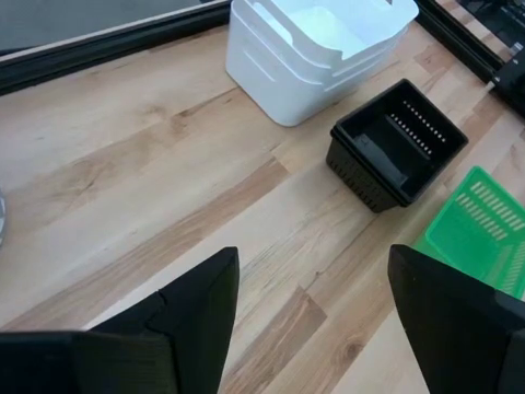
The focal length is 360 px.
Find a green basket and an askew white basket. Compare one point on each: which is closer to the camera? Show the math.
Green basket: pixel (482, 236), depth ≈ 46.1 cm
Askew white basket: pixel (301, 61), depth ≈ 34.8 cm
Depths: 34.8 < 46.1
Closer: askew white basket
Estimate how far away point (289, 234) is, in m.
0.37
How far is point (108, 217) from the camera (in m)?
0.31
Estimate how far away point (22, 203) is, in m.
0.29
